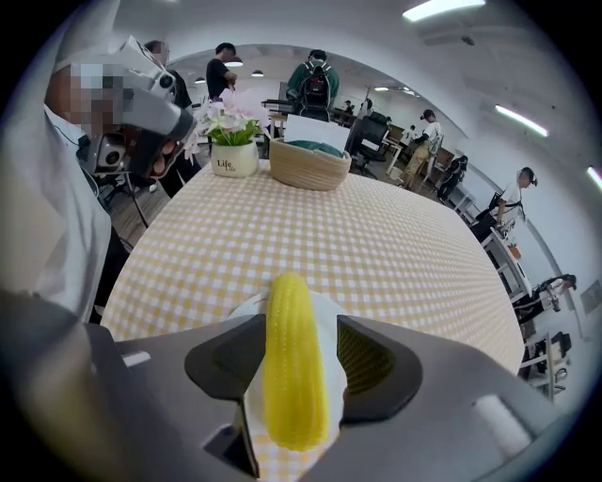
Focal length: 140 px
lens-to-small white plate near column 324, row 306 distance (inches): 6
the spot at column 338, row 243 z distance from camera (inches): 9
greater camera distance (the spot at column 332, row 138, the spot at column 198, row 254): spot at column 332, row 138
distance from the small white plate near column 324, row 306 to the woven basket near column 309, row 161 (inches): 11
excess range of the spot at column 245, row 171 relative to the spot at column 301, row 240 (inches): 4
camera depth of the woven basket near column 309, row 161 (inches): 11
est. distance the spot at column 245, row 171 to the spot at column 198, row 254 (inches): 9
